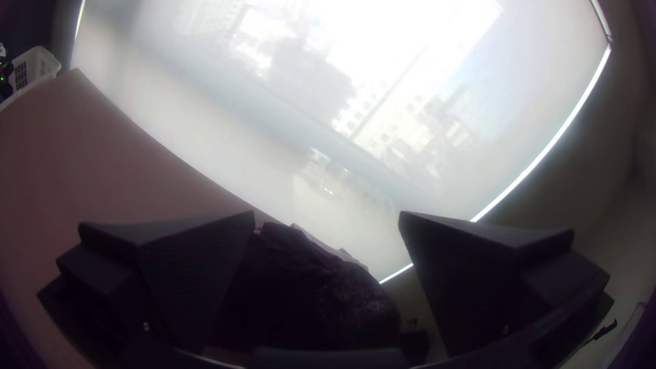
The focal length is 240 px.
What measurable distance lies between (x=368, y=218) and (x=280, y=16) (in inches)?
25.34

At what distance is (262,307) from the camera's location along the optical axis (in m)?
0.283

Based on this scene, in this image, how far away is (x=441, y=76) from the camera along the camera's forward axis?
19.75 inches

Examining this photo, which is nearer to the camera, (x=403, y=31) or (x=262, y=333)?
(x=262, y=333)

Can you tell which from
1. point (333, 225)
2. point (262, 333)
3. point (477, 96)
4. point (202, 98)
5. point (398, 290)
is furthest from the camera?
point (398, 290)

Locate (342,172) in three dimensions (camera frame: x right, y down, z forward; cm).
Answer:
(3.8, 4.5, 66.7)

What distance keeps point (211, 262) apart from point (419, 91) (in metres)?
0.566

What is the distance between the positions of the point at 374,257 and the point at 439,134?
53.2 centimetres

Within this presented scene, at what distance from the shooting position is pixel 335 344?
29.4 cm

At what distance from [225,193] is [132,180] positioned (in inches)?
9.86

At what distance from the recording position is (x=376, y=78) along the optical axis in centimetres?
52.9

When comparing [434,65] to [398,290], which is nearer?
[434,65]

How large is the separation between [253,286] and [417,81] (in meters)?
0.539

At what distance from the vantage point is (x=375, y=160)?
63.8 cm

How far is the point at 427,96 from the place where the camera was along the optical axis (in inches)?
20.91

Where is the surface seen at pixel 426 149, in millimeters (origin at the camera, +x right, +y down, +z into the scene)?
(267, -20, 602)

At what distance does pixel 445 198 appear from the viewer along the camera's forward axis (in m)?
0.671

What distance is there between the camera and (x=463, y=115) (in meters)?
0.539

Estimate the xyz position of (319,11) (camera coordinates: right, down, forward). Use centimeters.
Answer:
(-2.1, -33.4, 46.5)

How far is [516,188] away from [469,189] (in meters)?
0.192

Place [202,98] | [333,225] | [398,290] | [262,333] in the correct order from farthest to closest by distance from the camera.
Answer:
[398,290] > [333,225] > [202,98] > [262,333]

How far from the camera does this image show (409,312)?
42.66 inches

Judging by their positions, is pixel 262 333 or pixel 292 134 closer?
pixel 262 333
